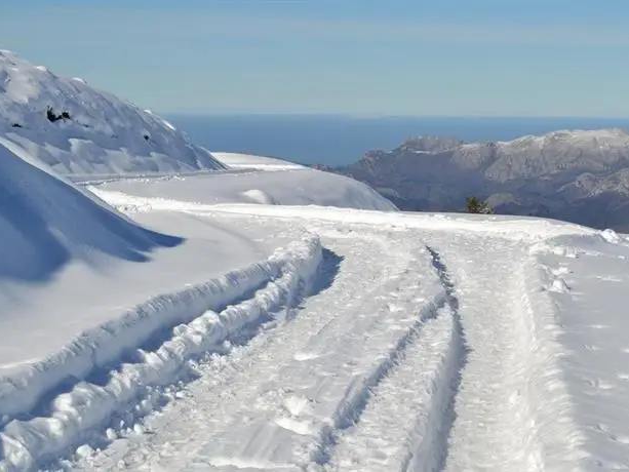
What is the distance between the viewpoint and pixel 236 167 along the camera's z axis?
59114 millimetres

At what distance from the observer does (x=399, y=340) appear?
35.2 ft

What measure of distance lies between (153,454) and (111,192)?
25450 millimetres

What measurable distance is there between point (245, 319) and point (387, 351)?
232cm

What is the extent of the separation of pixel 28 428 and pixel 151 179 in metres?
31.8

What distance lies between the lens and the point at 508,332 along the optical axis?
12050 mm

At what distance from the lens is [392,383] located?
9.01 metres

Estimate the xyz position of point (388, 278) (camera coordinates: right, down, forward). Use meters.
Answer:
(1.28, 0.74, 15.62)

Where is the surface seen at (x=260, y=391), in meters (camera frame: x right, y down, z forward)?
(-0.52, 1.49, 8.66)

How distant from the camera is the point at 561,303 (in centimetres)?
1325

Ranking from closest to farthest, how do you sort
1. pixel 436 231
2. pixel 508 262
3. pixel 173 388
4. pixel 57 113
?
pixel 173 388 → pixel 508 262 → pixel 436 231 → pixel 57 113

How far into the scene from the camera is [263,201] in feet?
114

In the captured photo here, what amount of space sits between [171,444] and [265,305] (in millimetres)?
5436

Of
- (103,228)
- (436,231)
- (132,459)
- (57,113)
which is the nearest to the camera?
(132,459)

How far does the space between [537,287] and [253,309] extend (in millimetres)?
5101

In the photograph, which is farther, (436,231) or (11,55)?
(11,55)

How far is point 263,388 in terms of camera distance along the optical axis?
28.7 feet

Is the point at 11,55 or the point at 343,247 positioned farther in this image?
the point at 11,55

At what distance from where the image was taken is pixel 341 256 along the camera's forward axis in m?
18.9

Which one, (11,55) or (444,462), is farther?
(11,55)

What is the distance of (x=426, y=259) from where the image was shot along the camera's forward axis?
714 inches

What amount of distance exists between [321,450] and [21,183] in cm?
840

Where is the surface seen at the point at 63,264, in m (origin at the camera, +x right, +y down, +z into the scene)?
(-3.47, 0.39, 12.41)
